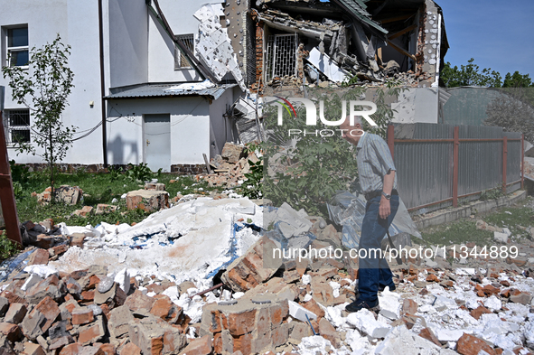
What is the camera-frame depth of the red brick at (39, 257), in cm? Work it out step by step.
Edges: (29, 258), (48, 258)
Physical size parallel to the image plane ~ 23.0 cm
Apparent size = 48 - 29 = 19 px
Focal length ~ 370 px
Distance = focal length * physical size / apparent size = 370 * 23.0 / 19 = 447.9 cm
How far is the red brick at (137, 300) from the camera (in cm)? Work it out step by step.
Edges: (127, 297), (150, 309)
Physical size parallel to the image plane ~ 25.3 cm
Apparent size = sqrt((150 - 127)**2 + (309 - 297)**2) = 26 px
Distance = focal length * physical size / apparent size = 370 * 25.3 / 26 = 360.0 cm
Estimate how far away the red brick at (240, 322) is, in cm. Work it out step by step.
Edges: (227, 320), (255, 320)
Physical size parallel to the image plane ~ 22.5 cm
Apparent size = 255 - 227 = 28 px
Distance = focal length * physical size / apparent size = 370 * 22.5 / 28 = 297.3 cm
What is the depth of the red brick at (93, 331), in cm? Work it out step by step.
Edges: (78, 340), (104, 327)
Physical size parallel to the image plane ~ 24.0 cm
Apparent size = sqrt((104 - 78)**2 + (340 - 327)**2) = 29 px
Distance = focal length * physical size / apparent size = 370 * 24.0 / 29 = 306.2 cm
